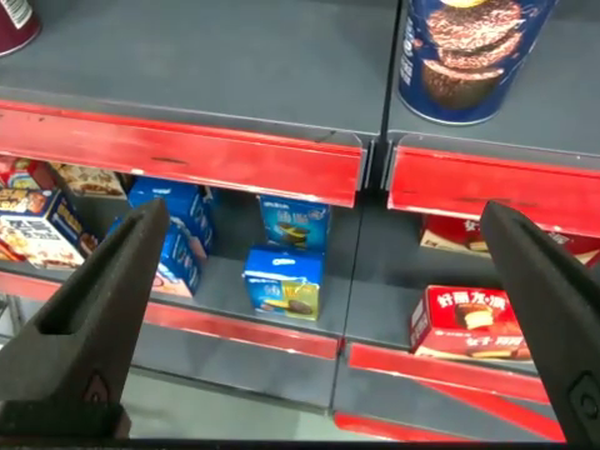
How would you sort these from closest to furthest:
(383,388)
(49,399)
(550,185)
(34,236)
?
1. (49,399)
2. (550,185)
3. (34,236)
4. (383,388)

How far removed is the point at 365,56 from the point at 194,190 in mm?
365

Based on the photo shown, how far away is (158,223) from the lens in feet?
0.36

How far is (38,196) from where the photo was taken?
1.872 feet

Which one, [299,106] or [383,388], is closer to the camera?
[299,106]

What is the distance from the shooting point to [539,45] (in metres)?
0.30

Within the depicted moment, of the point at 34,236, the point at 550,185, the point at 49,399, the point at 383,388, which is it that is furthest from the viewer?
the point at 383,388

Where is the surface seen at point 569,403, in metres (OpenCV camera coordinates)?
(0.056, 0.037, 0.085)

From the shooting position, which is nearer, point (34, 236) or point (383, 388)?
point (34, 236)

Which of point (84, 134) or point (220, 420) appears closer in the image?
point (84, 134)

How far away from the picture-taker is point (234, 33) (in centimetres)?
31.9

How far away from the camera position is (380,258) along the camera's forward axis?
2.249 ft

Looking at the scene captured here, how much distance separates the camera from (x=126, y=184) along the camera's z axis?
2.335 ft

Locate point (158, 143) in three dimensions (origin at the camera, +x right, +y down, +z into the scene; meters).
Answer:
(-0.101, -0.058, 0.288)

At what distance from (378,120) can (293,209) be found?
1.109 feet

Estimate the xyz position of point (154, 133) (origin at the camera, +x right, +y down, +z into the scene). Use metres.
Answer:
(-0.101, -0.064, 0.283)

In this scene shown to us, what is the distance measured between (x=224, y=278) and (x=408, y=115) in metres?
0.46

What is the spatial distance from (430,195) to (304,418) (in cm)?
96.0

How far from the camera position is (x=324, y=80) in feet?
0.95

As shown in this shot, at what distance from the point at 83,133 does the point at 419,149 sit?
236mm

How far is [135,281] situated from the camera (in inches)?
3.85

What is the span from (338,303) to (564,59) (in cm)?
44.9

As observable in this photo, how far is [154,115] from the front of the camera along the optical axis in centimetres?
28.3
